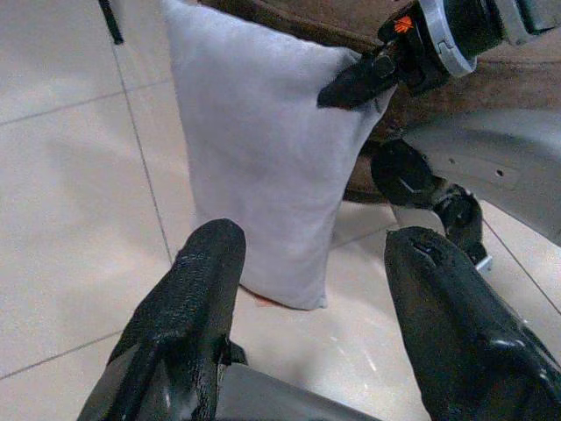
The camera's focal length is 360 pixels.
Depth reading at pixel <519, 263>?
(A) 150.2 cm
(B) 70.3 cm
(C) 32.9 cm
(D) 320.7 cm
(B)
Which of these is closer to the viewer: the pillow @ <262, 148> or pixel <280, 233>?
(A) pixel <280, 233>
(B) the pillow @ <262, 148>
(B)
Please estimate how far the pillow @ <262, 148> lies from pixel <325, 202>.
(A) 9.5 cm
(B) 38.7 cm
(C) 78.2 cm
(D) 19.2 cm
(A)
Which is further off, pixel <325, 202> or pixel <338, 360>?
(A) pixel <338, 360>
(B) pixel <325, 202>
(A)
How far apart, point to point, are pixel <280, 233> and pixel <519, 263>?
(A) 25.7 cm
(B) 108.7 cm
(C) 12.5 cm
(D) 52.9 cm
(D)
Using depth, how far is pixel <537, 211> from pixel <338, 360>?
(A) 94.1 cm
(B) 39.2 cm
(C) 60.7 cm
(B)
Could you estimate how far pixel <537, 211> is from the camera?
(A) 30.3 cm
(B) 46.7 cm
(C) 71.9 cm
(A)
